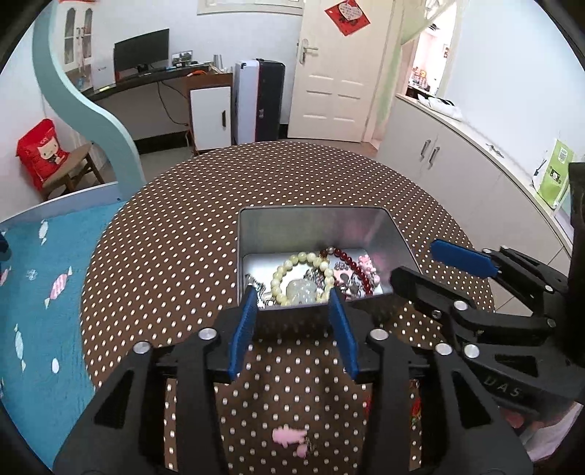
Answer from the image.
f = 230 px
point (279,94) rearward offset from point (342,154): 98.4 centimetres
point (237,149) z distance from camera: 40.4 centimetres
point (409,166) camera depth: 107.5 centimetres
nearer the camera, point (166,136) or point (261,107): point (261,107)
point (215,355) depth: 6.7 centimetres
straight-line distance point (279,94) to point (215,355): 173.2 centimetres
Euclidean point (342,154)–point (166,136): 204.1 centimetres
